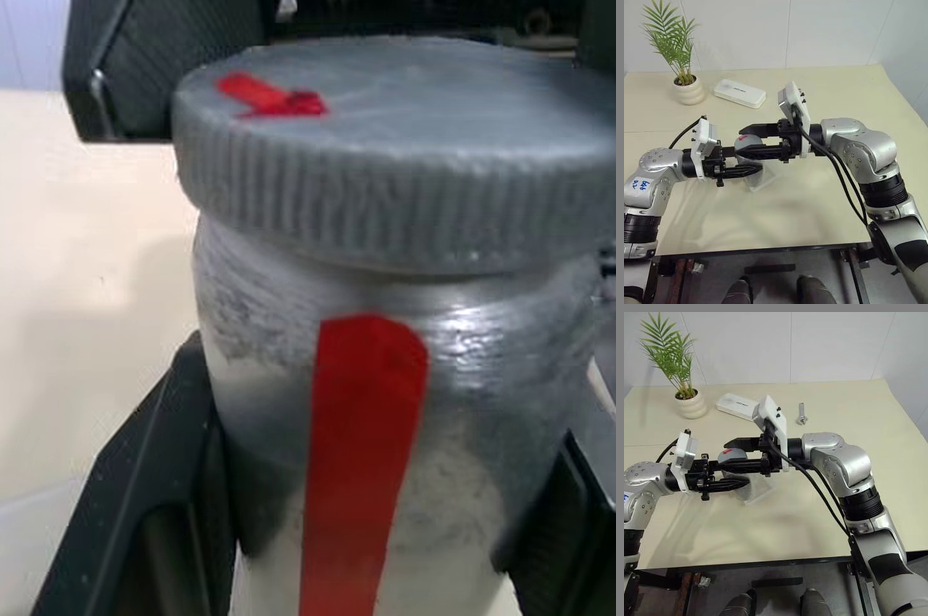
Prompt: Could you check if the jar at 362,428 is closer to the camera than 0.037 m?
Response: No

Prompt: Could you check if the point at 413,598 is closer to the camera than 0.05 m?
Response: No

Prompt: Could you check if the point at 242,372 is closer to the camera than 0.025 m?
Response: No

